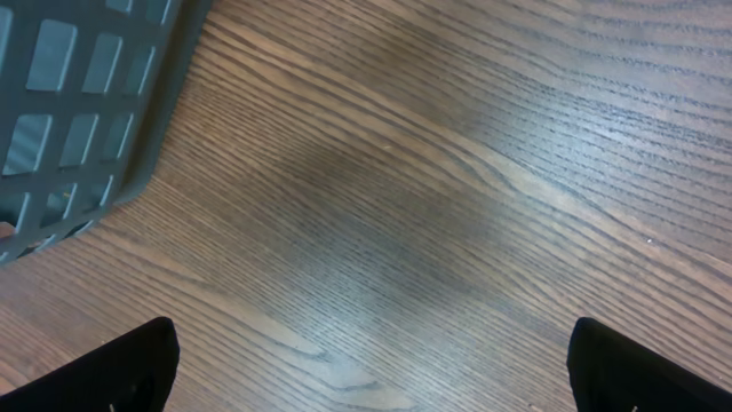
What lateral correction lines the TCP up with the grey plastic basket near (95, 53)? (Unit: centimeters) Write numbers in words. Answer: Left twelve centimetres
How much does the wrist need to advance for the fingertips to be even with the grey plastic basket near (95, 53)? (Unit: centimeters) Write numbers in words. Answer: Ten centimetres
